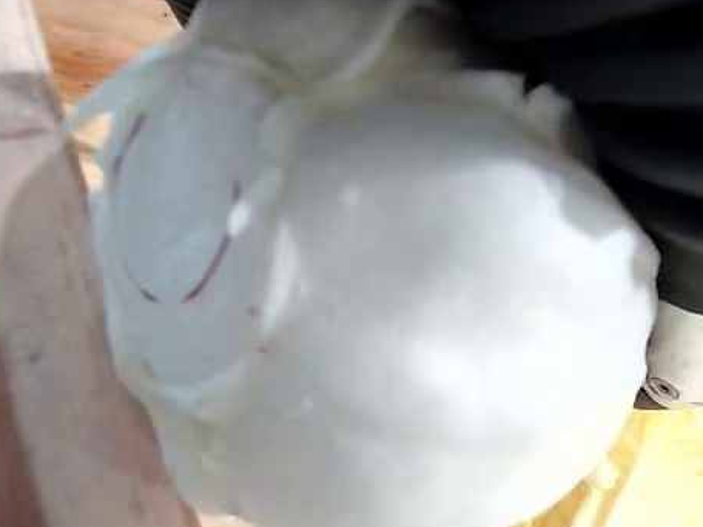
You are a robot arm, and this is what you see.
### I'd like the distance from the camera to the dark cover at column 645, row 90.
5.0 cm

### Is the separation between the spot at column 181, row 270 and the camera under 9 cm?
yep

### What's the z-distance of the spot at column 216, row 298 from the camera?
6.6 cm

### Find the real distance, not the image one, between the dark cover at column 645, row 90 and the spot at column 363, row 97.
3.3 cm

